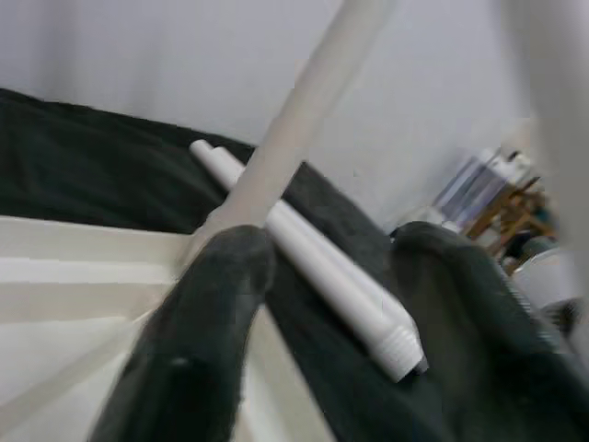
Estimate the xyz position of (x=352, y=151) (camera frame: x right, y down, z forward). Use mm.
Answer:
(116, -150, 823)

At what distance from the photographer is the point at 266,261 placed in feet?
0.28

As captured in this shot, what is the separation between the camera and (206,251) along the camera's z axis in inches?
3.13

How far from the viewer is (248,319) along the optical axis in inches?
2.77

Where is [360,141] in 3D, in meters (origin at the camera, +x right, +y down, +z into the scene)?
(0.135, -0.173, 0.821)

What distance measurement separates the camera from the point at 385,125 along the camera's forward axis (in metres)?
0.83

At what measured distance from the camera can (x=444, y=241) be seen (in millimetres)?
77

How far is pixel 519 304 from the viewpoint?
0.06m

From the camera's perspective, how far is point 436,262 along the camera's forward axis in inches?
2.95

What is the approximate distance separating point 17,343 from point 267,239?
0.19 metres

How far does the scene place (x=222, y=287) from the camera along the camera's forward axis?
6.7 cm

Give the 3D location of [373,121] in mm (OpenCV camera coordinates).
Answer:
(160, -214, 805)

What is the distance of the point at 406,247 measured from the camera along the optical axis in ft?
0.29

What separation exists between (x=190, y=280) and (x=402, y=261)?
0.05 meters

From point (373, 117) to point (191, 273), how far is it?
2.583 feet
